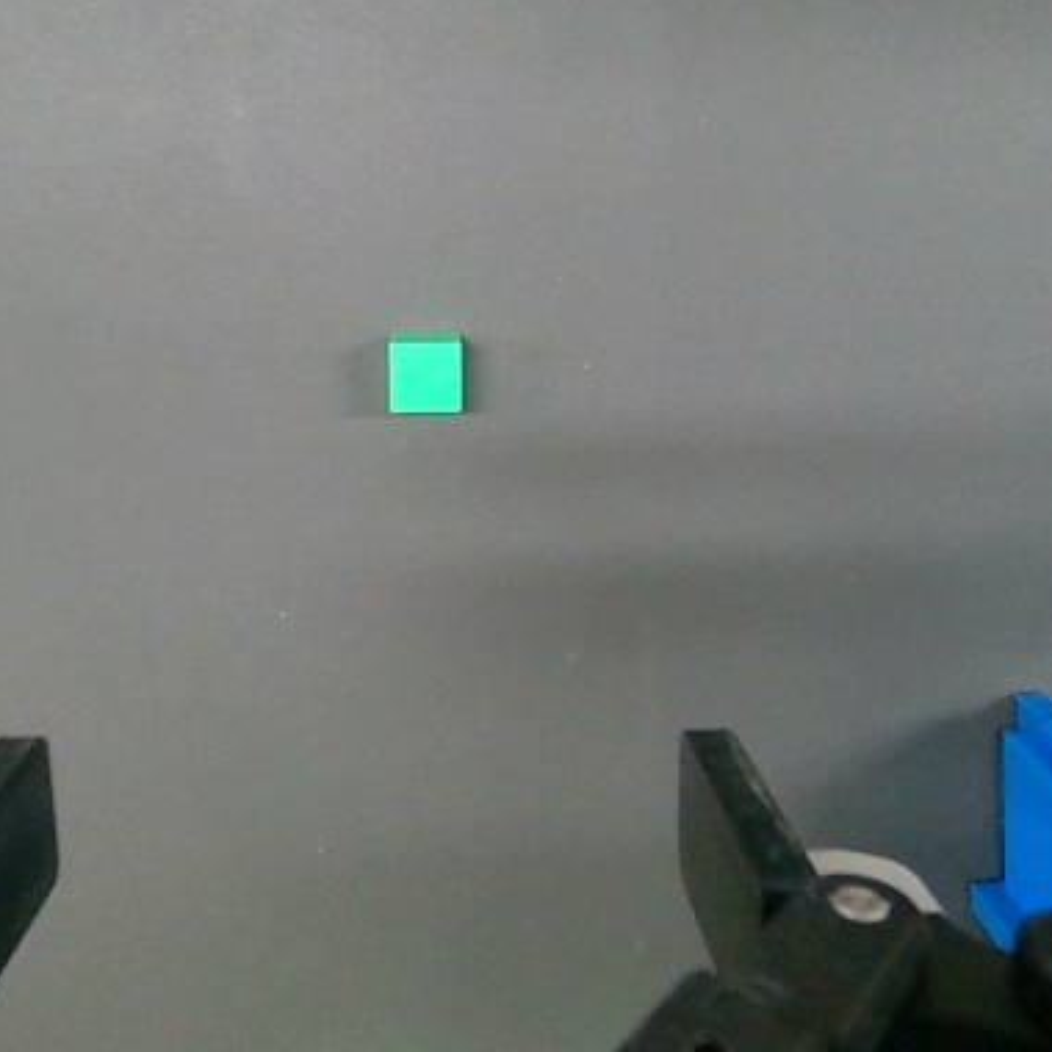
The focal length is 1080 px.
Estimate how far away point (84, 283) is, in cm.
55.4
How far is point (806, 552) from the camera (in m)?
0.577
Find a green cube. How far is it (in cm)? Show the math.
Pixel: (424, 361)
Endpoints: (426, 333), (426, 413)
Apparent span = 413 - 333 = 80 px
Real span ≈ 4.1 cm
Distance = focal length · real span / apparent span = 1080 · 4.1 / 80 = 55.4 cm
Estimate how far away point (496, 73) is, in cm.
53.4
